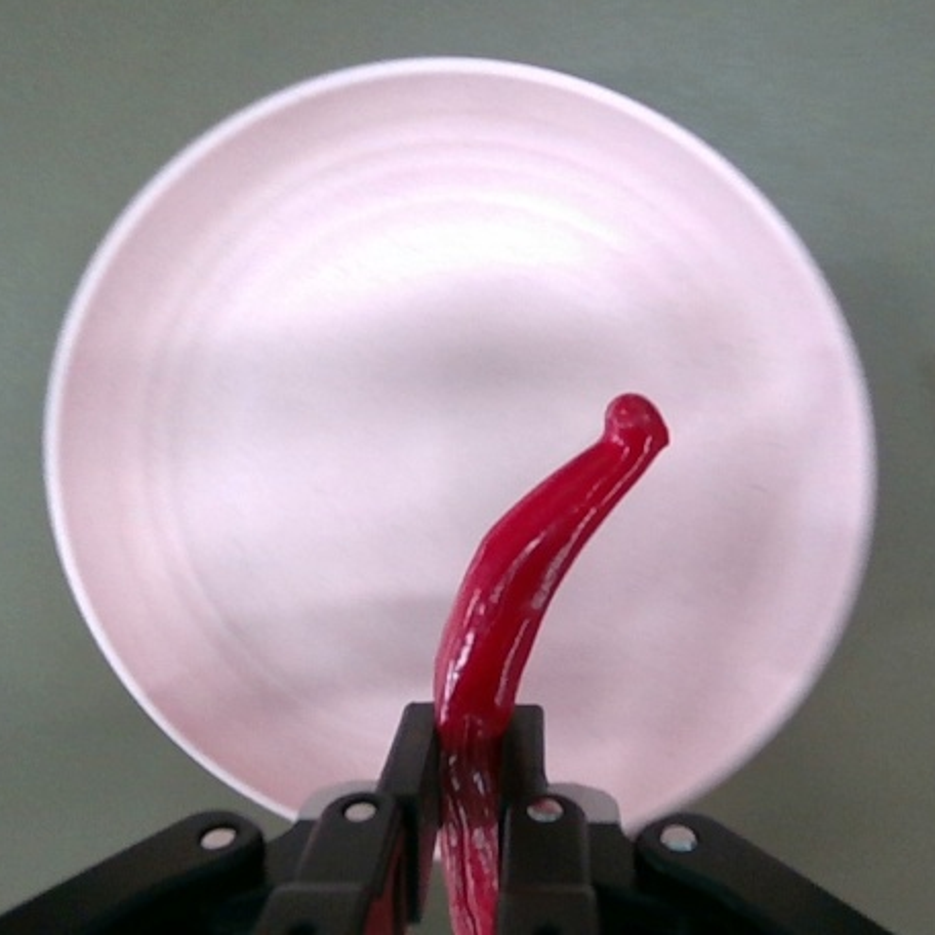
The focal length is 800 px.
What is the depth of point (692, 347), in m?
0.199
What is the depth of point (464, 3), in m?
0.191
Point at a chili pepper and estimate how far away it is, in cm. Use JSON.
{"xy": [530, 546], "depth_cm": 13.9}
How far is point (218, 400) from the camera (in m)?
0.204
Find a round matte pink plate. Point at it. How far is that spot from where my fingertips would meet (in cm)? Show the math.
Where the fingertips would meet: at (471, 752), depth ≈ 16.4 cm
Round matte pink plate: at (380, 300), depth ≈ 20.1 cm
Forward = object depth − fingertip depth = 20.1 − 16.4 = 3.7 cm
Right of the fingertips ≈ -2.5 cm
Down from the fingertips ≈ -10.1 cm
Total distance = √(forward² + right² + down²) = √(3.7² + (-2.5)² + (-10.1)²) = 11.0 cm
